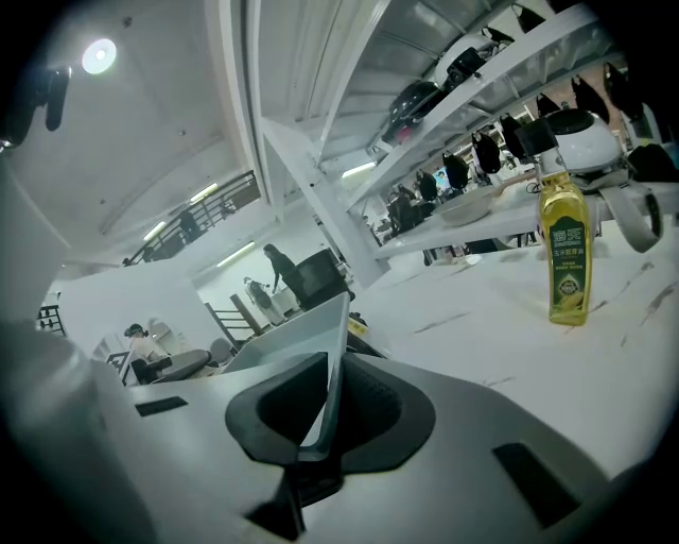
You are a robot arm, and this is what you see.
Prompt: Need to know how much deeper pixel (360, 233) is than the pan @ (309, 334). Round it. Reply in plain English.
Response: Relative to the pan @ (309, 334), pixel (360, 233) is further back by 1.03 m.

Prompt: Would you say pixel (457, 298) is behind pixel (431, 354), depth-wise, from the camera's view?
Response: Yes.

Prompt: Tell me the distance between pixel (367, 258) and pixel (375, 153). Round it. Reply in plain English.
Response: The distance of pixel (367, 258) from pixel (375, 153) is about 1.03 m.

Prompt: How far apart are the pan @ (309, 334) and pixel (360, 233) in real space, point to point? Round it. Reply in plain English.
Response: The actual distance between the pan @ (309, 334) and pixel (360, 233) is close to 1.12 m.

Prompt: Which sits in front relative to the camera, pixel (367, 258) or pixel (364, 298)? Reply in plain English.
Response: Of pixel (367, 258) and pixel (364, 298), the shallower in depth is pixel (364, 298).

Prompt: What's the depth of pixel (244, 320) in this frame? Round it. Reply in plain English.
Response: From the look of it, pixel (244, 320) is 3.32 m from the camera.

